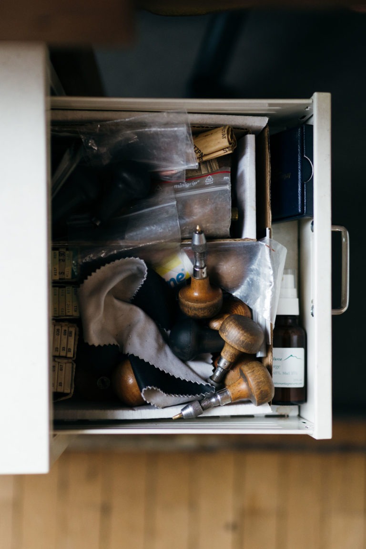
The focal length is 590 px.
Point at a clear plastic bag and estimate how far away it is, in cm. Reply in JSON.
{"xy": [142, 142], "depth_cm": 53.2}
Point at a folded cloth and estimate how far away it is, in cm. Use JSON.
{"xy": [133, 326], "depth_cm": 55.3}
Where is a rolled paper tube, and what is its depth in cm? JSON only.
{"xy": [214, 143], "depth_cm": 53.4}
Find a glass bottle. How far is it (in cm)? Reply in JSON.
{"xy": [289, 347], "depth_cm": 55.4}
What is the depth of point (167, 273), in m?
0.565
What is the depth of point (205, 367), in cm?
55.9
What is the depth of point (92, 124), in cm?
52.4
